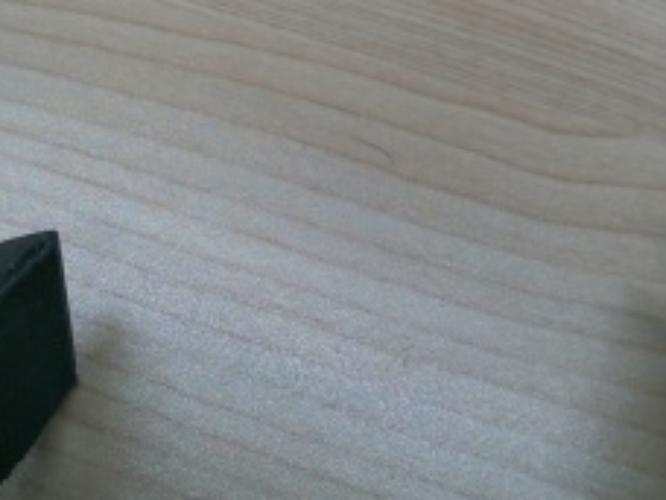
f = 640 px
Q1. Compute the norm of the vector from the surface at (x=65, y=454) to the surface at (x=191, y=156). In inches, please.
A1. 2.0 in

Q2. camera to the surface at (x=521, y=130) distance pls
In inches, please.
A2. That's 4.5 in.

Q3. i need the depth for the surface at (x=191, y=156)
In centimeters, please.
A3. The camera is 11.1 cm from the surface at (x=191, y=156).

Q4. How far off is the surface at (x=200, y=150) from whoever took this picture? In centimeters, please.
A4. About 11.1 cm from the camera.

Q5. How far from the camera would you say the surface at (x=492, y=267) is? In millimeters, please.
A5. Approximately 103 mm.

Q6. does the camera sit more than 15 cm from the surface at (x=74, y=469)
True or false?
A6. False.

